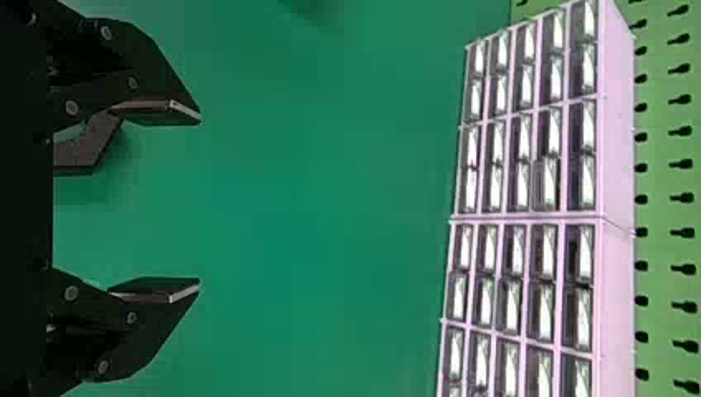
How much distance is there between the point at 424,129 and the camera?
57.2 centimetres

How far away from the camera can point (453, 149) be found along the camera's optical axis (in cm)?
62.2

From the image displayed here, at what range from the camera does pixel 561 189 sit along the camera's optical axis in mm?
475

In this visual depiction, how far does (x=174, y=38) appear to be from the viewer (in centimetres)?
34.2

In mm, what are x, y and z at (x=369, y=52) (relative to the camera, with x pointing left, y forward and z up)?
(-24, 504, 212)

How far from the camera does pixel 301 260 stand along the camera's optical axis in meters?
0.42

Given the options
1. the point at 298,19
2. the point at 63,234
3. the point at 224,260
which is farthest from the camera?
the point at 298,19

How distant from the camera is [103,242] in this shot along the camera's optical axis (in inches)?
11.79

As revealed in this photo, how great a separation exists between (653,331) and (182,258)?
61.2 cm

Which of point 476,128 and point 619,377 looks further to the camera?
point 476,128

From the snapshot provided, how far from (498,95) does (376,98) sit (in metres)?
0.22

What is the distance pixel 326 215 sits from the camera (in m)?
0.44

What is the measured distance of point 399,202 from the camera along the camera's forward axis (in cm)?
52.7

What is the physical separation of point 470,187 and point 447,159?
2.46 inches

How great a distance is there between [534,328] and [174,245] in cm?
44.9

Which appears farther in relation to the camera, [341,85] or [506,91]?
[506,91]

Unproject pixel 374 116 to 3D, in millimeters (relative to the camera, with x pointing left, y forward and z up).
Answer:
(-31, 503, 120)

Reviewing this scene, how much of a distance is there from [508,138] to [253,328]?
1.484 feet

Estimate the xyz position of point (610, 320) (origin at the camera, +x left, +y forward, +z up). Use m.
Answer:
(-0.330, 0.450, -0.151)

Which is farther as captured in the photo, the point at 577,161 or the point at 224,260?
the point at 577,161

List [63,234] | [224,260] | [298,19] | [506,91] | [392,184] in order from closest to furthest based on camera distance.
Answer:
[63,234]
[224,260]
[298,19]
[392,184]
[506,91]

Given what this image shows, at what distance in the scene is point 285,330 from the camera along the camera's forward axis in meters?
0.40

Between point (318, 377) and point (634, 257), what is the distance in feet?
1.59
